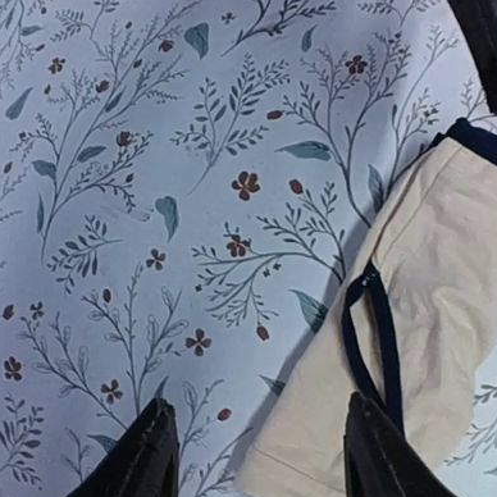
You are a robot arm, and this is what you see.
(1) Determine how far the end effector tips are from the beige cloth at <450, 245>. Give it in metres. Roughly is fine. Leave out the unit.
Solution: 0.15
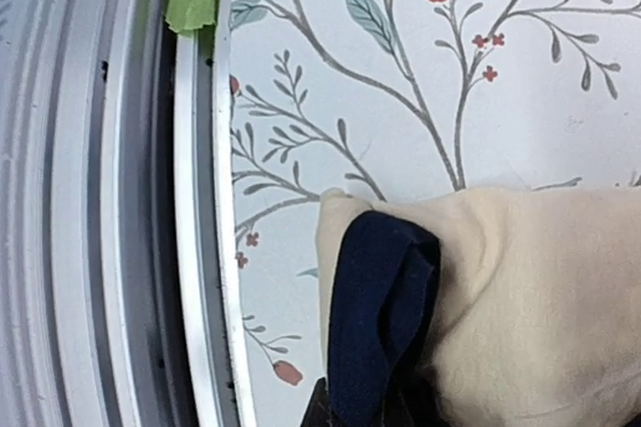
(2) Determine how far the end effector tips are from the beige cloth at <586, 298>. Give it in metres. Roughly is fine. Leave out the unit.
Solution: 0.06
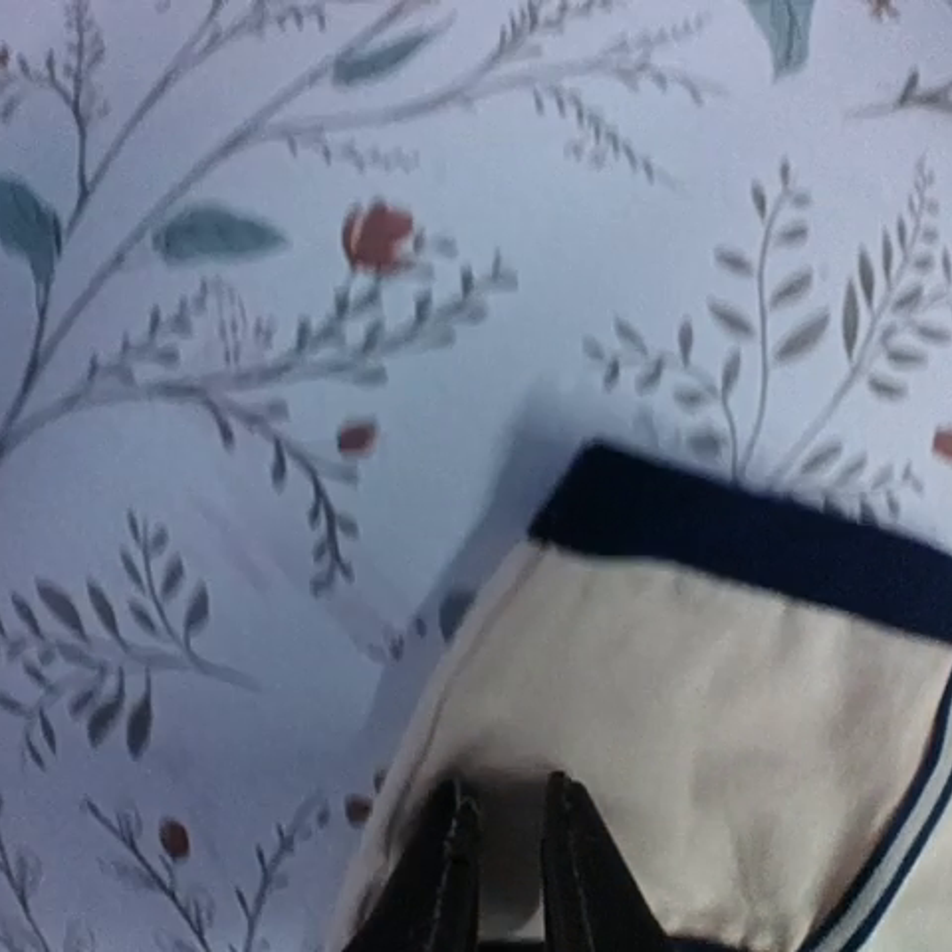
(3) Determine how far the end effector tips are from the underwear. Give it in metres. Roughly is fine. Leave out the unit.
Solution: 0.06
